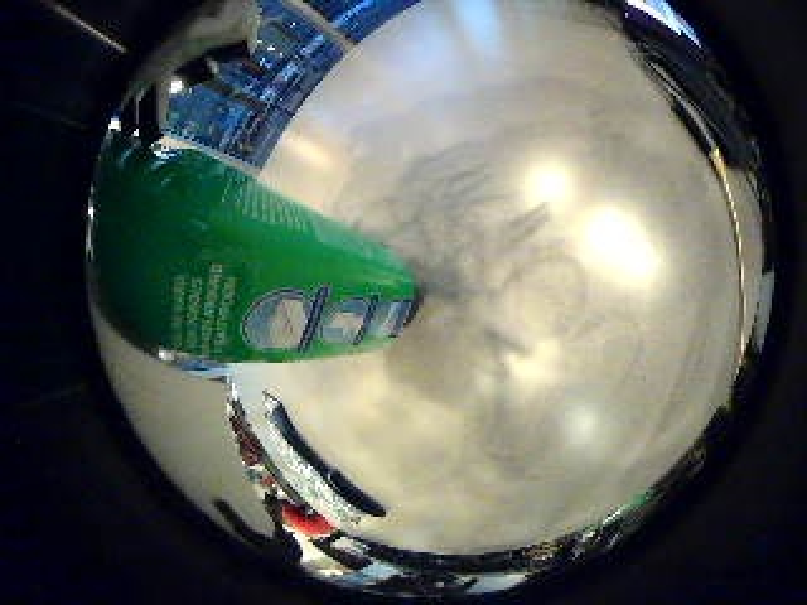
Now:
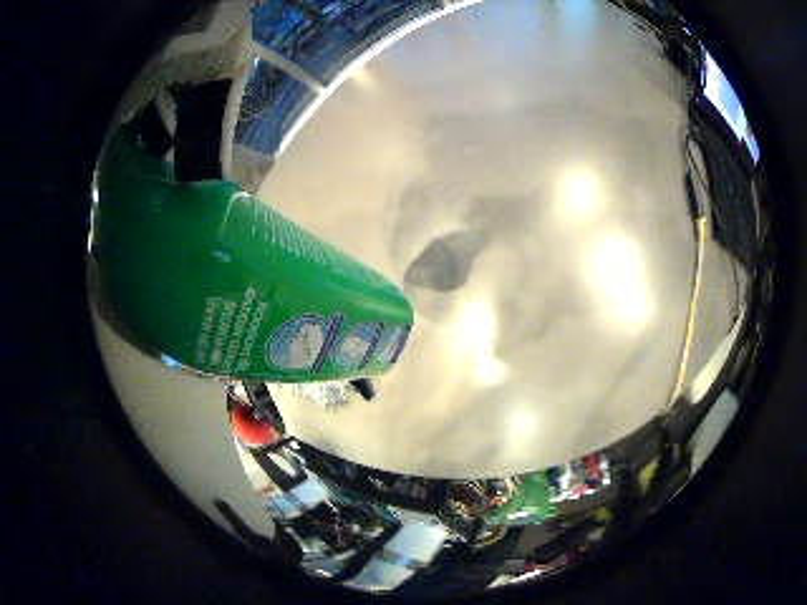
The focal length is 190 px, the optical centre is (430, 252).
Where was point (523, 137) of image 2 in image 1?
[439, 163]
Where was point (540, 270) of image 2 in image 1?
[536, 373]
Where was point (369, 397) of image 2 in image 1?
[382, 515]
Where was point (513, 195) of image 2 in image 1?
[450, 263]
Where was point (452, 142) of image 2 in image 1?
[355, 211]
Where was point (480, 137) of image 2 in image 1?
[384, 190]
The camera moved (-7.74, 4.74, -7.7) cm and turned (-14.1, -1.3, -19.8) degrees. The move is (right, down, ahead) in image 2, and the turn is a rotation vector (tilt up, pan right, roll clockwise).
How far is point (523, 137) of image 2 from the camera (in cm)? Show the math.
Match in image 1: (439, 163)
Lens distortion: too large to triangulate
Depth by eye ≈ 20.4 cm
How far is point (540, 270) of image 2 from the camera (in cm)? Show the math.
Match in image 1: (536, 373)
Lens distortion: too large to triangulate
Depth by eye ≈ 18.7 cm
